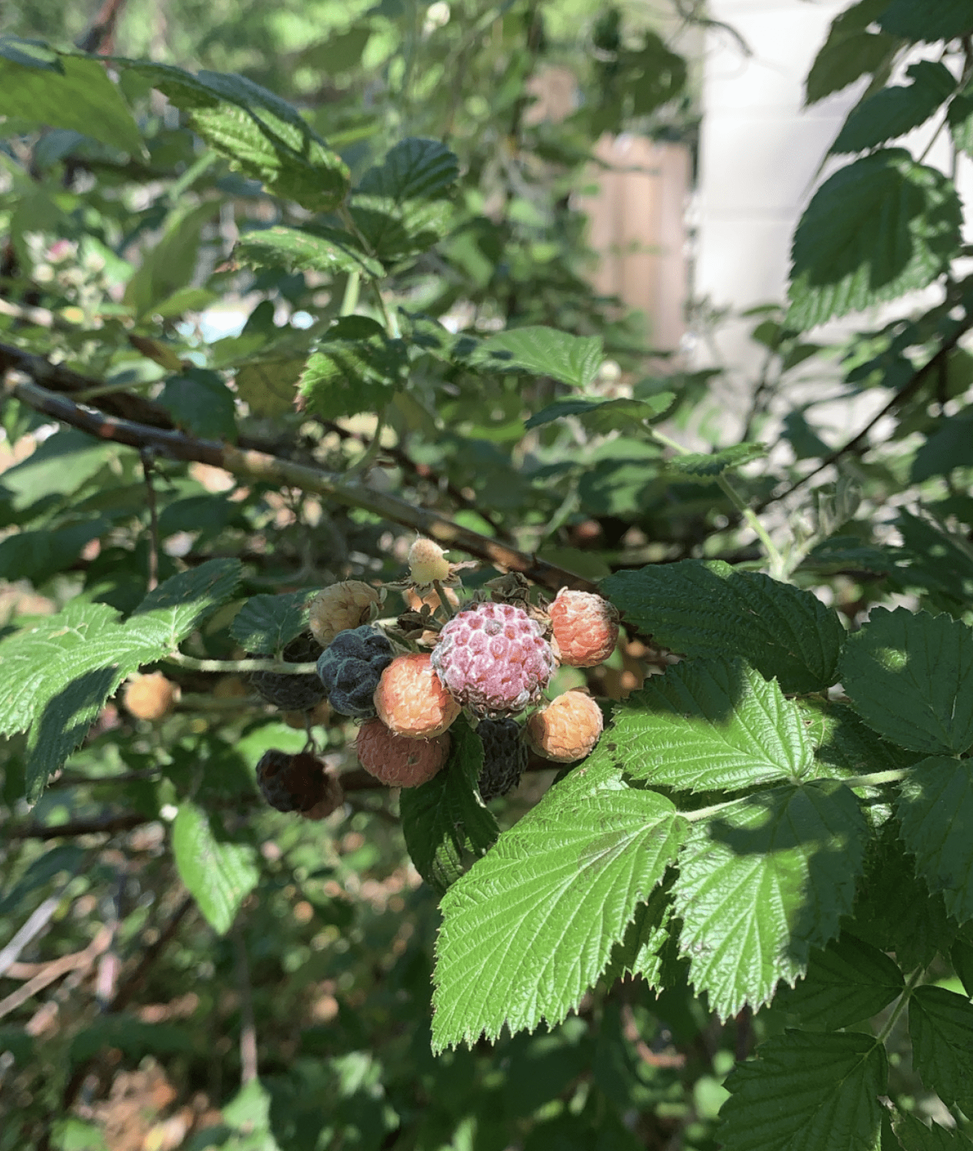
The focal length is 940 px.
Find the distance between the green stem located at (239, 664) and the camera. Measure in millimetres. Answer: Looks like 116 millimetres.
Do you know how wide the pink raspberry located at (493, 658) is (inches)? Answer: Around 0.5 inches across.
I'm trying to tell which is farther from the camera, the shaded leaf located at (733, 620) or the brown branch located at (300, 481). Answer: The brown branch, by depth.
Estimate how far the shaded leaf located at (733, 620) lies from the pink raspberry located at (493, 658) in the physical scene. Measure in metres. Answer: They're about 0.034 metres apart.
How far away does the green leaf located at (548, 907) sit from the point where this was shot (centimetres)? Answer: That's 9.4 centimetres.
